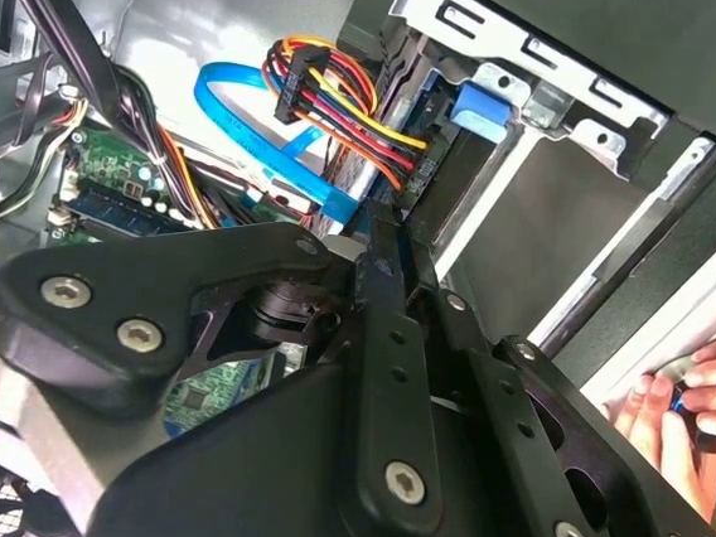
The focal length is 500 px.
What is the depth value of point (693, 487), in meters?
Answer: Approx. 0.382 meters
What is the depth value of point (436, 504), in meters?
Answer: Approx. 0.062 meters
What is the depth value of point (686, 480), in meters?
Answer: Approx. 0.377 meters
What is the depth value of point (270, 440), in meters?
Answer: Approx. 0.068 meters
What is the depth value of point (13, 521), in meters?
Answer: Approx. 0.319 meters
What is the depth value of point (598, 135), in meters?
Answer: Approx. 0.150 meters
